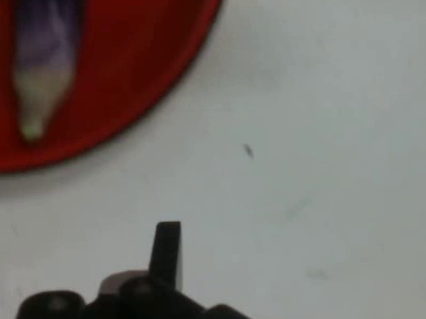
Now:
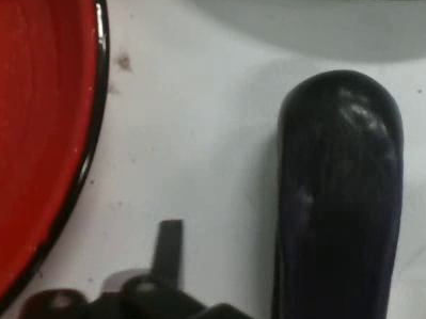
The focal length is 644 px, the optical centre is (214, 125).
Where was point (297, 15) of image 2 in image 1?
out of view
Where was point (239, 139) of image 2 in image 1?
out of view
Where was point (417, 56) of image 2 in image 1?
out of view
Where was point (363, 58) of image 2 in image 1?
out of view
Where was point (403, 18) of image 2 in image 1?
out of view
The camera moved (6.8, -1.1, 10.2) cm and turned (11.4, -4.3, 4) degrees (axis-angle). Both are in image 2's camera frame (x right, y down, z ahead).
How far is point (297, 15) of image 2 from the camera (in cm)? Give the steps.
Same point in image 1: out of view, so can't triangulate
Depth by eye: about 24.8 cm
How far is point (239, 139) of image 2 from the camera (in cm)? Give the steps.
Same point in image 1: out of view, so can't triangulate
Depth by eye: about 24.1 cm
